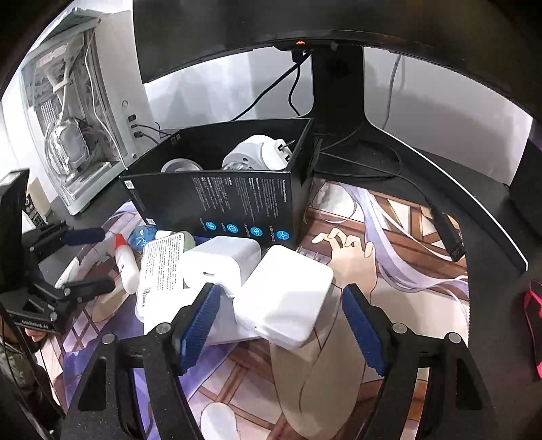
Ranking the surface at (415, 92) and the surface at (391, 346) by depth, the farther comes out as the surface at (415, 92).
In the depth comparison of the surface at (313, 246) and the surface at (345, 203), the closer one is the surface at (313, 246).
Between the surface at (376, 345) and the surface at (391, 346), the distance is 0.6 centimetres.
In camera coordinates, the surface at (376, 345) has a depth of 6.8 centimetres.
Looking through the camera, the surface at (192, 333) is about 7.3 centimetres away.
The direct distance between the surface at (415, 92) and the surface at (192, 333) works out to 55.9 centimetres.
